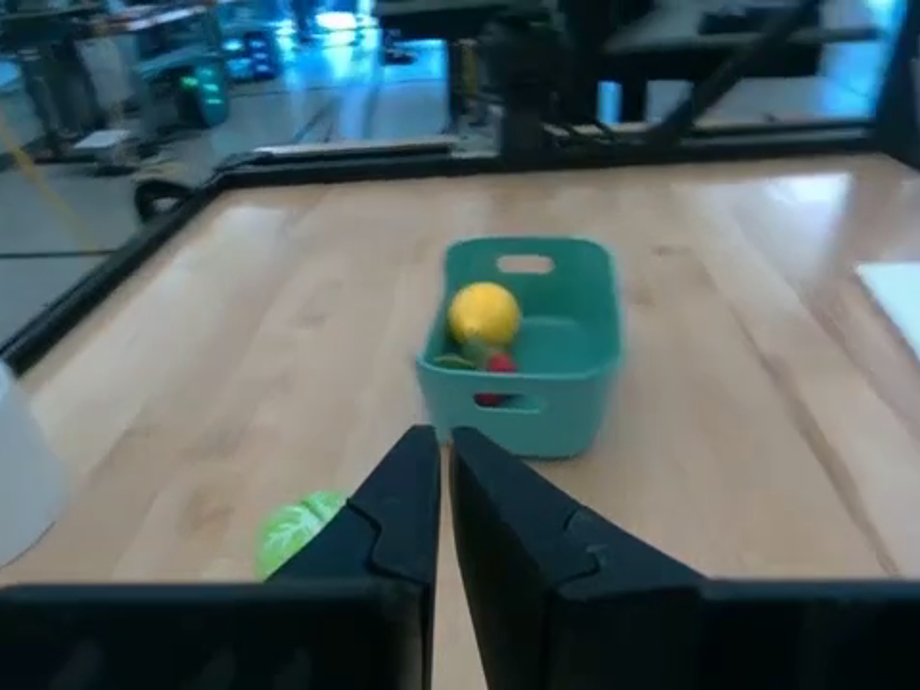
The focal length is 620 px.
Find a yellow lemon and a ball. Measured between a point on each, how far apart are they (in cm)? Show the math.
Yellow lemon: at (485, 313), depth ≈ 37.8 cm
Ball: at (298, 520), depth ≈ 24.7 cm
Gap across the image ≈ 13.1 cm
Depth gap = 37.8 - 24.7 = 13.1 cm
Straight-line distance = √(gap across the image² + depth gap²) = √(13.1² + 13.1²) = 18.5 cm
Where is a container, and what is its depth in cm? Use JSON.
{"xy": [579, 261], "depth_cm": 39.1}
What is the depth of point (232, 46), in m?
4.808
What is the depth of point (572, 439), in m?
0.301
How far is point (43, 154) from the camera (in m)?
4.284
